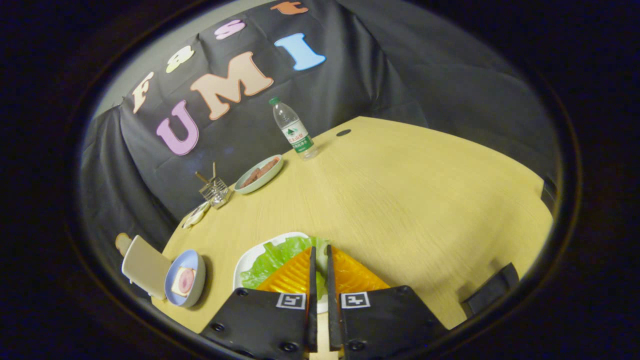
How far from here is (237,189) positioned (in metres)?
0.494

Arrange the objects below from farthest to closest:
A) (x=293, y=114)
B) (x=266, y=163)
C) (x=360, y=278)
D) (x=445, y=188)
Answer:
(x=266, y=163) → (x=293, y=114) → (x=445, y=188) → (x=360, y=278)

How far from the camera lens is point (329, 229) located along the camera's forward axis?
8.68 inches

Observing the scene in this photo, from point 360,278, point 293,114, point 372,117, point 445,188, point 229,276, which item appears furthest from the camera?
point 372,117

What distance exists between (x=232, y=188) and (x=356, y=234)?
657 millimetres

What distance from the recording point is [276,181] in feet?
1.537

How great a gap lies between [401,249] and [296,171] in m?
0.376

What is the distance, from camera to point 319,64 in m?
0.593

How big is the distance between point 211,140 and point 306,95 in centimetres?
55.5

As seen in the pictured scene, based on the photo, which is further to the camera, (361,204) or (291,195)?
(291,195)

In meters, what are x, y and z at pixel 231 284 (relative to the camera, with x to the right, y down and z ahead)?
(-0.157, 0.189, 0.194)

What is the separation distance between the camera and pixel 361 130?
0.538 meters

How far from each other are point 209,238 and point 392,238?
18.30 inches

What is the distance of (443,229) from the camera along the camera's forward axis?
0.136 meters

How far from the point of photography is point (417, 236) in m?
0.148

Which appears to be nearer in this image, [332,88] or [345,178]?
[345,178]

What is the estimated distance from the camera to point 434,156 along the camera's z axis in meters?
0.245

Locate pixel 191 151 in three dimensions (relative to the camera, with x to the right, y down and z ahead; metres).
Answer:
(-0.745, -0.223, 0.668)

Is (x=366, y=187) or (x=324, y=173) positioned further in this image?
(x=324, y=173)

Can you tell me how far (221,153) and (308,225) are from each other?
29.80 inches

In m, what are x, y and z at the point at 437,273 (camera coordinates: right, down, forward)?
(0.102, 0.091, 0.102)

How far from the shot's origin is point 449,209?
0.494 ft

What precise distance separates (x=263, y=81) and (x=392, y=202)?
0.821 m
